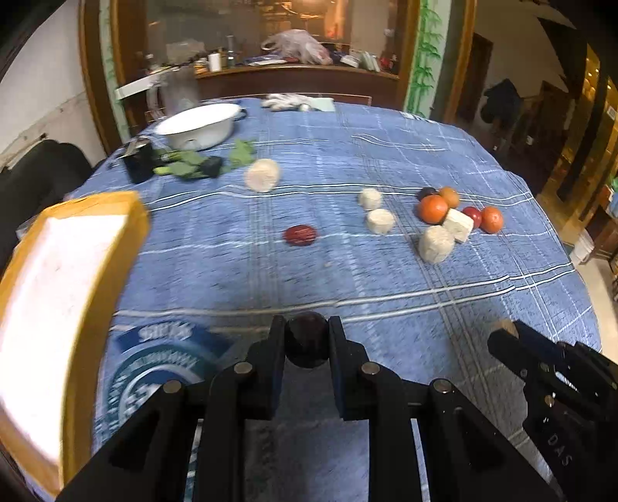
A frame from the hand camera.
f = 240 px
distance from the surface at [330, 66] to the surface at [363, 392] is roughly 34.1 inches
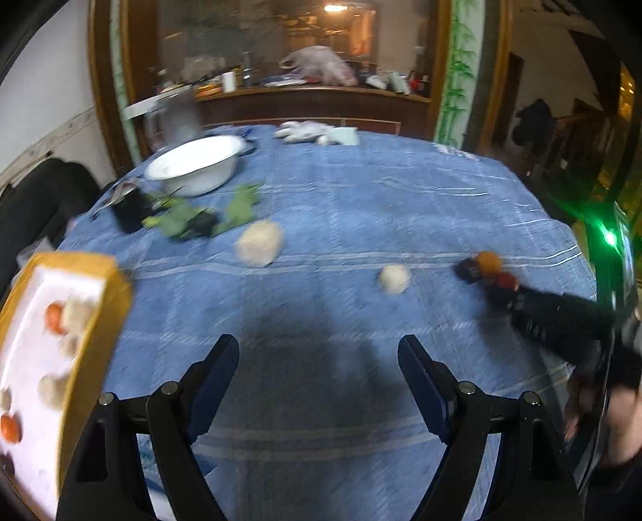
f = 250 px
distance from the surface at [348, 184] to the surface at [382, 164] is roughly 3.6 inches
